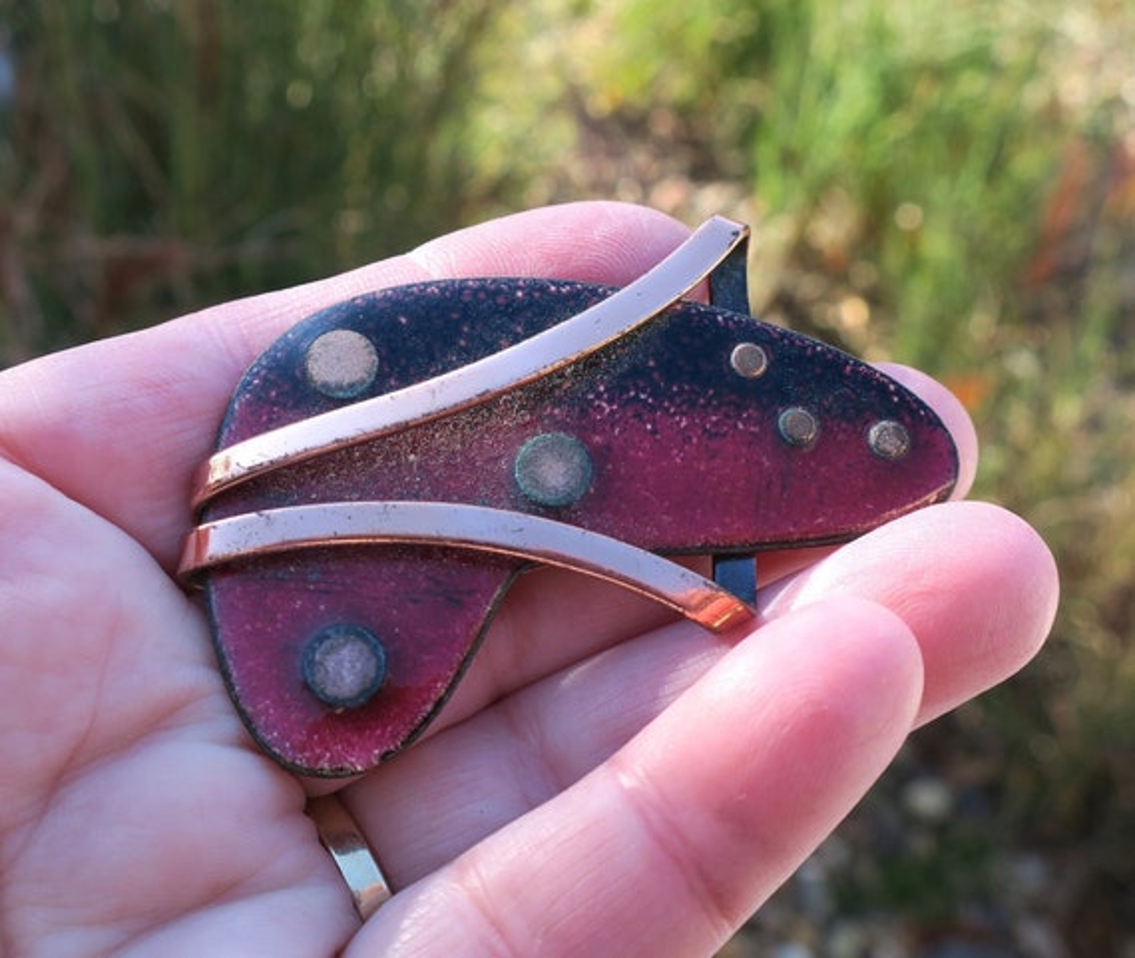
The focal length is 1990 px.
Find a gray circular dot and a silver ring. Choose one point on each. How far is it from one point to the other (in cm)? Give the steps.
Gray circular dot: pixel (343, 666), depth ≈ 18.4 cm
Silver ring: pixel (349, 855), depth ≈ 18.2 cm
Difference across the image ≈ 1.7 cm
Depth difference = 18.4 - 18.2 = 0.2 cm
Distance = √(difference across the image² + depth difference²) = √(1.7² + 0.2²) = 1.7 cm
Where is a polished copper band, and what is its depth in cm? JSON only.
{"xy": [466, 538], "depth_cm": 18.9}
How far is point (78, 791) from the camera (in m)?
0.177
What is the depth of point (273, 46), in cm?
25.8
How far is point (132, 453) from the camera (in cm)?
19.5
